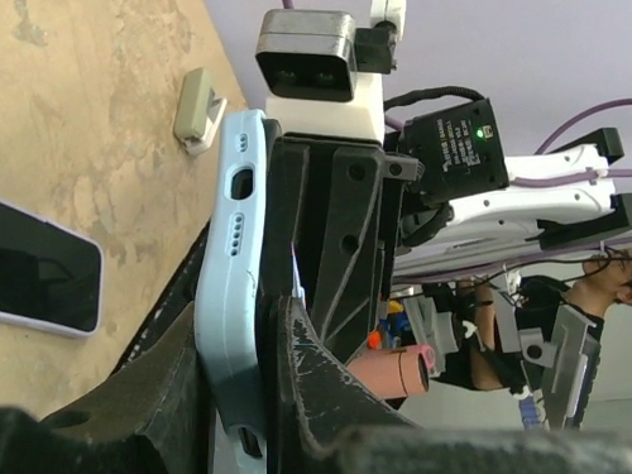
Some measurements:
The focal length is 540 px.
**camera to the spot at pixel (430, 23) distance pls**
28.0 inches, roughly.

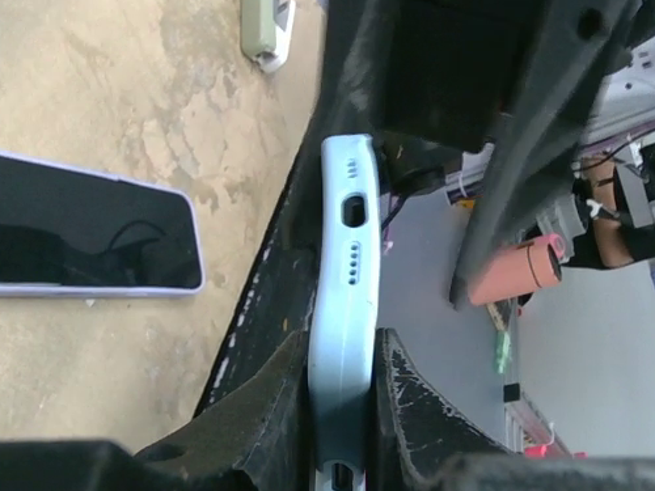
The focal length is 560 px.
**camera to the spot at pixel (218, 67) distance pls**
19.7 inches, roughly.

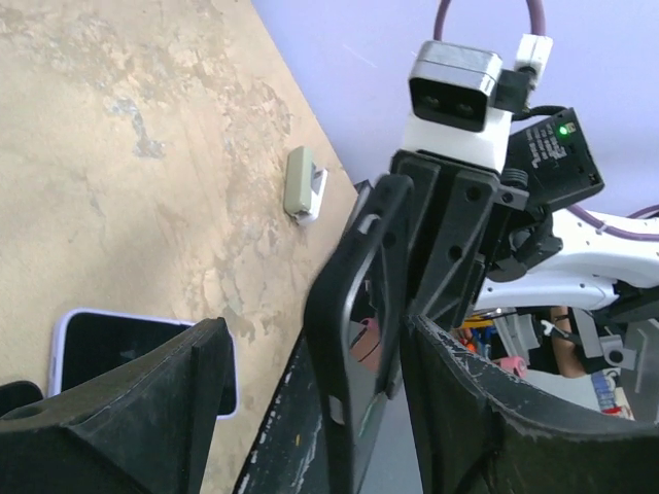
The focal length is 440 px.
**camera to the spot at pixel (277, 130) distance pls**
23.2 inches, roughly.

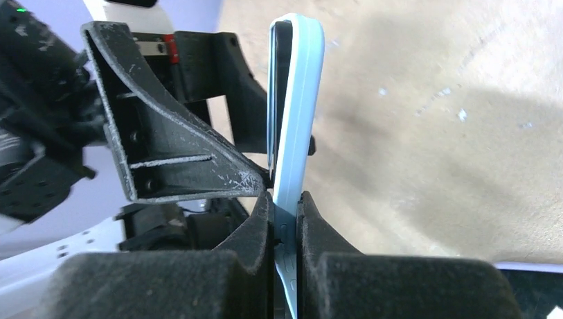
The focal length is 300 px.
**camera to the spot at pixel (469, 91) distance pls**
7.7 inches, roughly.

